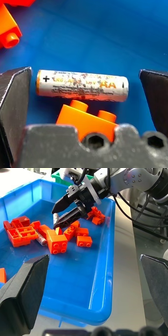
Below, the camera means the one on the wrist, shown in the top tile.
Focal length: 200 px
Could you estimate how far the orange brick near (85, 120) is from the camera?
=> Approx. 3.7 in
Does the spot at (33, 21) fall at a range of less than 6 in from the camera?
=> Yes
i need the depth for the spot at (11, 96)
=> Approx. 2.8 in
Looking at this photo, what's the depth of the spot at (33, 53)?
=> Approx. 4.7 in
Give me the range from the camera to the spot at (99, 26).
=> Approx. 4.9 in
